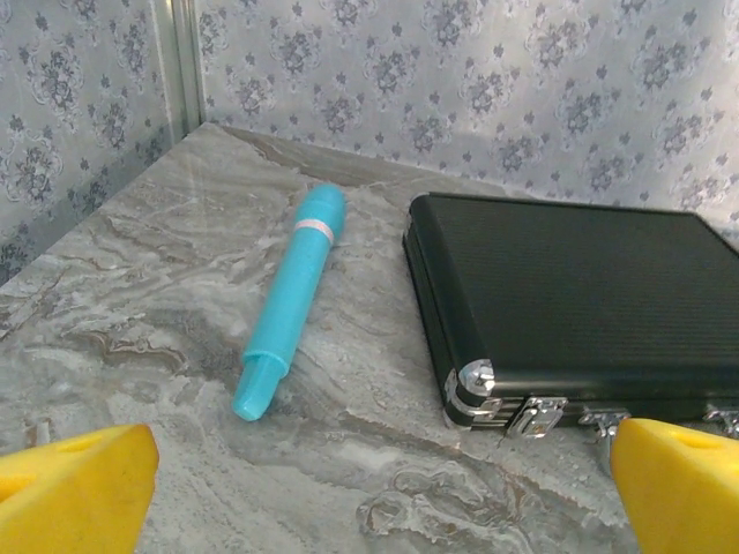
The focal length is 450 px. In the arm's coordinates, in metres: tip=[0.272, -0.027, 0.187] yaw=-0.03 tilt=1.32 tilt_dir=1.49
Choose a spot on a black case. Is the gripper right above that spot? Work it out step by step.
Black case: pixel (577, 300)
Spot straight below the gripper: below the image
Offset right in the image ≈ 0.160 m
Offset up in the image ≈ 0.185 m
Image right, in the arm's axes = (cos(yaw), sin(yaw)) = (cos(-0.03), sin(-0.03)) = (1.000, -0.030)
Image up, in the arm's axes = (-sin(yaw), cos(yaw)) = (0.030, 1.000)
Move = offset right × image right + offset up × image up = 0.160 × (1.000, -0.030) + 0.185 × (0.030, 1.000) = (0.166, 0.180) m
Target = tip + move = (0.272, -0.027) + (0.166, 0.180) = (0.438, 0.153) m
Distance to move = √(0.166² + 0.180²) = 0.245 m
Lined up (within 0.02 m)? 0.245 ≥ 0.02, so no
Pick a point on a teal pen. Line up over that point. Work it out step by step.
Teal pen: pixel (289, 294)
Spot straight below the gripper: below the image
Offset right in the image ≈ -0.044 m
Offset up in the image ≈ 0.196 m
Image right, in the arm's axes = (cos(yaw), sin(yaw)) = (cos(-0.03), sin(-0.03)) = (1.000, -0.030)
Image up, in the arm's axes = (-sin(yaw), cos(yaw)) = (0.030, 1.000)
Move = offset right × image right + offset up × image up = -0.044 × (1.000, -0.030) + 0.196 × (0.030, 1.000) = (-0.038, 0.197) m
Target = tip + move = (0.272, -0.027) + (-0.038, 0.197) = (0.234, 0.170) m
Distance to move = √((-0.038)² + 0.197²) = 0.201 m
Lined up before the move (within 0.02 m)? 0.201 ≥ 0.02, so no
